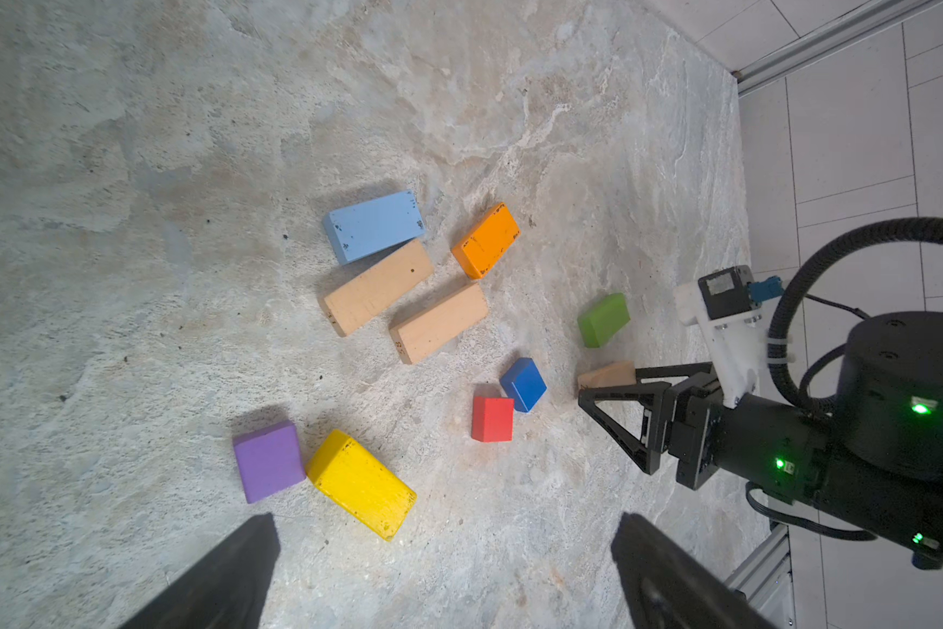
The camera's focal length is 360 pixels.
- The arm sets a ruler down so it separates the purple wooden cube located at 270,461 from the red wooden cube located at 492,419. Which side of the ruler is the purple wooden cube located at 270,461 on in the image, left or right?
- Left
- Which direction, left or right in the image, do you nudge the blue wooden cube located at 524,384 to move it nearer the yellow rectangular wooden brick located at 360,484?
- Left
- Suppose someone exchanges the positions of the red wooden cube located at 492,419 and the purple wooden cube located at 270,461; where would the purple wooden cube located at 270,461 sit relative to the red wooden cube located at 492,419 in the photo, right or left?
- Right
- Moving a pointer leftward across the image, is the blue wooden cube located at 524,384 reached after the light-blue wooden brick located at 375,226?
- No
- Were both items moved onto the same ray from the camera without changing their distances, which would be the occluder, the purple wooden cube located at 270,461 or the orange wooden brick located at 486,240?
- The purple wooden cube
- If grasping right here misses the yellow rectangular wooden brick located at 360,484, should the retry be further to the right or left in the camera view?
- Left
